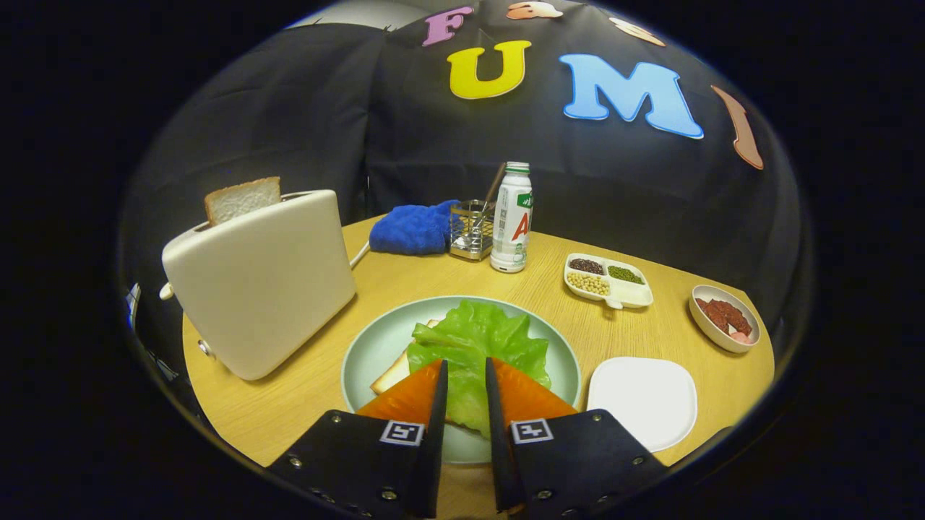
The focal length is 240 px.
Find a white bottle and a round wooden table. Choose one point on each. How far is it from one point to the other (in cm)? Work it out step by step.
White bottle: at (512, 217), depth: about 35.7 cm
Round wooden table: at (304, 394), depth: about 15.8 cm
Difference across the image: about 33.0 cm
Depth difference = 35.7 - 15.8 = 19.9 cm
Straight-line distance = sqrt(difference across the image^2 + depth difference^2) = sqrt(33.0^2 + 19.9^2) = 38.5 cm
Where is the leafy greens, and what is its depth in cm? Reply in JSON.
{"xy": [477, 336], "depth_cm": 20.1}
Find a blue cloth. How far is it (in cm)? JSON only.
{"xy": [412, 228], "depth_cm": 46.2}
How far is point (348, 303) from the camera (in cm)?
30.6
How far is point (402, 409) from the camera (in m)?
0.08
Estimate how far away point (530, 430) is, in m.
0.06
